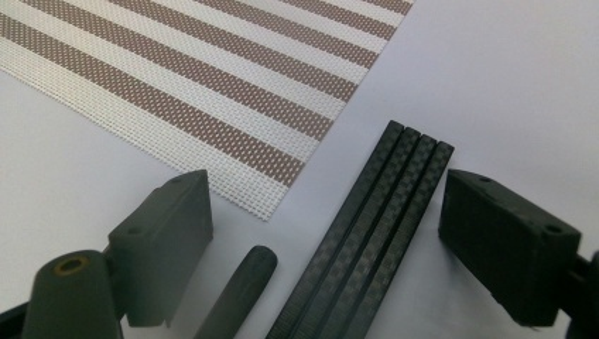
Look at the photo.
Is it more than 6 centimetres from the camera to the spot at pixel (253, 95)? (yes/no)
Yes.
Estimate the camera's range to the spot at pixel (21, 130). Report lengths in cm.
12.1 centimetres.
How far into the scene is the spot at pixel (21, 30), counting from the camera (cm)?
15.0 centimetres.
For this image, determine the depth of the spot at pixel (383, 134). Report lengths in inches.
4.5 inches.
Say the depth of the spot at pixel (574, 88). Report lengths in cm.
13.3 centimetres.
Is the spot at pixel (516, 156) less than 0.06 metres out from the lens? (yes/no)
No.
